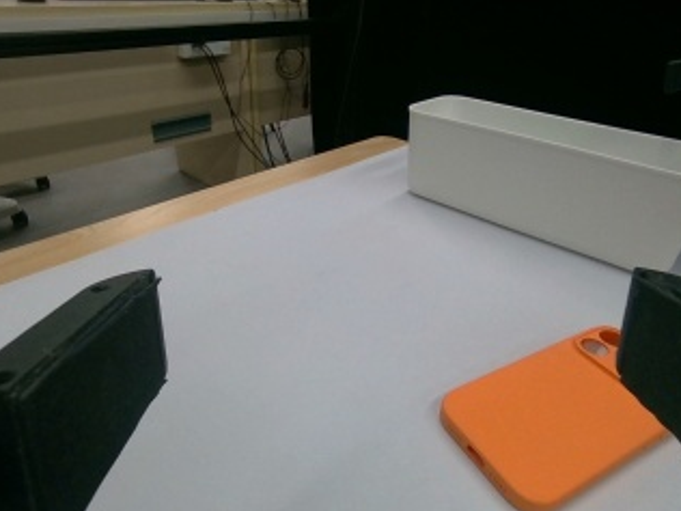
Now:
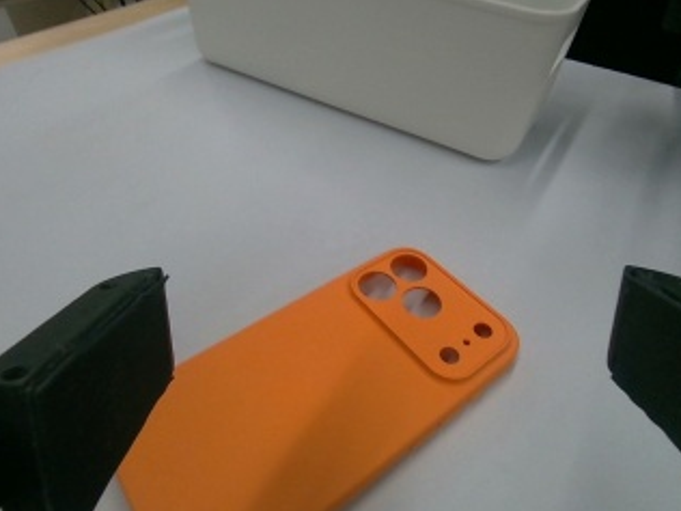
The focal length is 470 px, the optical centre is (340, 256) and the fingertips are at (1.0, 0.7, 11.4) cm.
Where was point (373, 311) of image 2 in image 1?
[600, 362]
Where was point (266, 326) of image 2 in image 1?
[526, 363]
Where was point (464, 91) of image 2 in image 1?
[630, 225]
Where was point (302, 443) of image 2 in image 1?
[571, 433]
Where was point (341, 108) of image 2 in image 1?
[524, 233]
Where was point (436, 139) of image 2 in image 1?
[603, 257]
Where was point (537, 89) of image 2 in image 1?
out of view
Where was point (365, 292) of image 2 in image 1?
[588, 350]
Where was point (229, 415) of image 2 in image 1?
[518, 411]
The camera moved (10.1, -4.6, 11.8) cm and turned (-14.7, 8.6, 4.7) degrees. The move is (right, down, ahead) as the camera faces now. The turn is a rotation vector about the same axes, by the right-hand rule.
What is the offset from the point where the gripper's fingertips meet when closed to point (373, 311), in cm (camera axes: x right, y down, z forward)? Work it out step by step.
In image 1: (600, 362)
Lens distortion: small
Corrected for the turn = (600, 362) rotated by (14.7, -8.6, -4.7) degrees = (513, 220)
Disparity in x = 513 - 373 = 140 px
Pixels from centre = 513 - 340 = 173 px
Depth = (focal length × move right - pixels from centre × move ahead) / disparity = (470 × 10.1 - 173 × 11.8) / 140 = (4747 - 2041.4) / 140 = 2705.6 / 140 = 19.3 cm
Right of the camera = (x - centre x) × depth / focal length = (373 - 340) × 19.3 / 470 = 1.4 cm
Down from the camera = (y - centre y) × depth / focal length = (311 - 256) × 19.3 / 470 = 2.3 cm
From the fingertips = (right, down, depth) - fingertips = (1.4, 2.3, 19.3) - (1.0, 0.7, 11.4) = (0.4, 1.6, 7.9) cm
Between the fingers? no
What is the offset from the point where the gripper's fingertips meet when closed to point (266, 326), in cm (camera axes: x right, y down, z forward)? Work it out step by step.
In image 1: (526, 363)
Lens distortion: small
Corrected for the turn = (526, 363) rotated by (14.7, -8.6, -4.7) degrees = (448, 227)
Disparity in x = 448 - 266 = 182 px
Pixels from centre = 448 - 340 = 108 px
Depth = (focal length × move right - pixels from centre × move ahead) / disparity = (470 × 10.1 - 108 × 11.8) / 182 = (4747 - 1274.4) / 182 = 3472.6 / 182 = 19.1 cm
Right of the camera = (x - centre x) × depth / focal length = (266 - 340) × 19.1 / 470 = -3.0 cm
Down from the camera = (y - centre y) × depth / focal length = (326 - 256) × 19.1 / 470 = 2.8 cm
From the fingertips = (right, down, depth) - fingertips = (-3.0, 2.8, 19.1) - (1.0, 0.7, 11.4) = (-4.0, 2.1, 7.7) cm
Between the fingers? no
